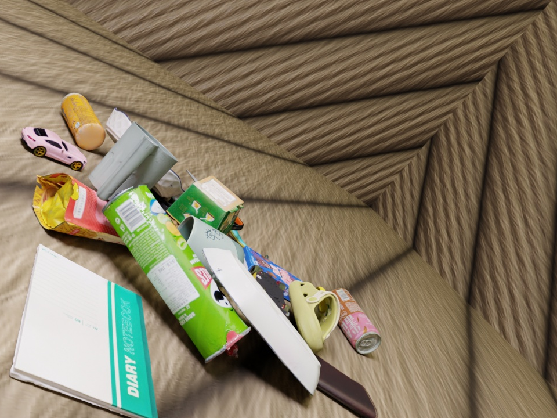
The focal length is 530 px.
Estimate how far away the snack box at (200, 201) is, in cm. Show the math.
Opposite edges: (186, 189), (233, 229)
Actual size across the line of sight ~ 11.0 cm
Size in pixels = sqrt((233 - 186)**2 + (229 - 189)**2) = 62 px
Depth = focal length * actual size / size in pixels = 530 * 11.0 / 62 = 94.0 cm
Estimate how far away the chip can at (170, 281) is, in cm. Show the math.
Opposite edges: (119, 193), (235, 354)
Actual size across the line of sight ~ 25.4 cm
Size in pixels = sqrt((235 - 119)**2 + (354 - 193)**2) = 198 px
Depth = focal length * actual size / size in pixels = 530 * 25.4 / 198 = 68.0 cm
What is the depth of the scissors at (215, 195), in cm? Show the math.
Opposite edges: (187, 169), (238, 230)
Actual size across the line of sight ~ 17.2 cm
Size in pixels = sqrt((238 - 187)**2 + (230 - 169)**2) = 80 px
Depth = focal length * actual size / size in pixels = 530 * 17.2 / 80 = 114.0 cm
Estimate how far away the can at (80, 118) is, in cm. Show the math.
Opposite edges: (66, 95), (97, 148)
Actual size across the line of sight ~ 12.3 cm
Size in pixels = sqrt((97 - 66)**2 + (148 - 95)**2) = 61 px
Depth = focal length * actual size / size in pixels = 530 * 12.3 / 61 = 106.9 cm
